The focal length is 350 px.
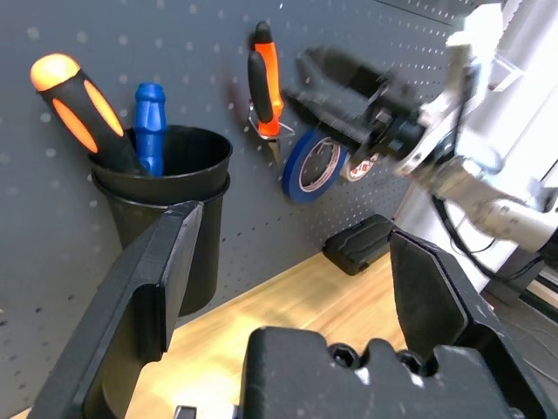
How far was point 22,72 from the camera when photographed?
19.4cm

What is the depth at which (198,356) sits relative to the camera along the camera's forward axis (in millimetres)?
453

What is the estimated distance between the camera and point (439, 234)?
105.7cm

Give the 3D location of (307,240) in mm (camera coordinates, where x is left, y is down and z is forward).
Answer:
(-51, 49, 588)

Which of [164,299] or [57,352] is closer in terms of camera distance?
[164,299]

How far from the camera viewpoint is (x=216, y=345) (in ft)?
1.549

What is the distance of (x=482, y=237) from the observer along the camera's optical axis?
100.6cm

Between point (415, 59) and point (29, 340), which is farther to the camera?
point (415, 59)

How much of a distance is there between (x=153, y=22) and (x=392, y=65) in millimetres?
365

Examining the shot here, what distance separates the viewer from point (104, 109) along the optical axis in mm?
180

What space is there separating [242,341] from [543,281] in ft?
6.247

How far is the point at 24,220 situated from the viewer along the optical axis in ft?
0.776

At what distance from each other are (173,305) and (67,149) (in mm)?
193

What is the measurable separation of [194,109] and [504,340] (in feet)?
0.884

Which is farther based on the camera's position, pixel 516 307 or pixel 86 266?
pixel 516 307

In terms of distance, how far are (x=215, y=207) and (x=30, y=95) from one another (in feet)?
0.415

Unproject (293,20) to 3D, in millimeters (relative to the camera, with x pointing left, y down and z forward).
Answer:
(-15, -175, 314)

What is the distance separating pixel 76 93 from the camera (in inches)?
6.58

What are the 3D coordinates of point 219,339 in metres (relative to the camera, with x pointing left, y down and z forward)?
(0.081, 0.178, 0.481)

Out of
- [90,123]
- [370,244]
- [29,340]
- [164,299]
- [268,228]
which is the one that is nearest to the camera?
[164,299]

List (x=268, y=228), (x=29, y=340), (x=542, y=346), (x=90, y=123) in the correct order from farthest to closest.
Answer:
1. (x=542, y=346)
2. (x=268, y=228)
3. (x=29, y=340)
4. (x=90, y=123)

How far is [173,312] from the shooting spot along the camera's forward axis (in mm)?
94

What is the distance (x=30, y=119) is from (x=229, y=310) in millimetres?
384
